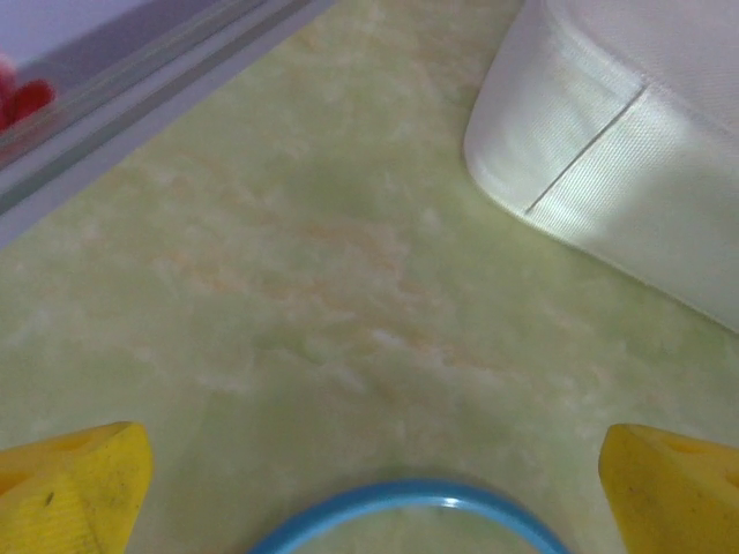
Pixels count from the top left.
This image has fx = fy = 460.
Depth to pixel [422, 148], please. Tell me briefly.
Estimated at 255 millimetres.

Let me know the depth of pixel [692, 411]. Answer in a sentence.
I'd estimate 220 millimetres.

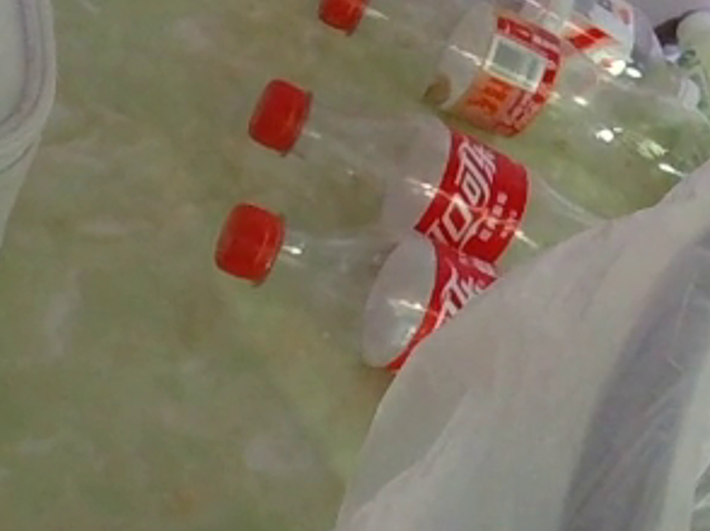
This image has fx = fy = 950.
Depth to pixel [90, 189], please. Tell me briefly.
Estimated at 411 millimetres.

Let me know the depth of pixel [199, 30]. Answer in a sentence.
I'd estimate 490 millimetres.

